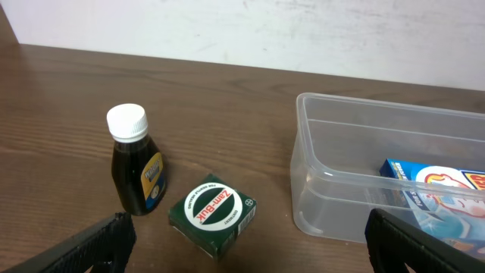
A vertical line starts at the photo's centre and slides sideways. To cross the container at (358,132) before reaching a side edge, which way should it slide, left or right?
right
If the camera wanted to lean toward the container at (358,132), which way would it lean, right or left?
right
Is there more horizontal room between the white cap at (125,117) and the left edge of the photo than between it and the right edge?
no
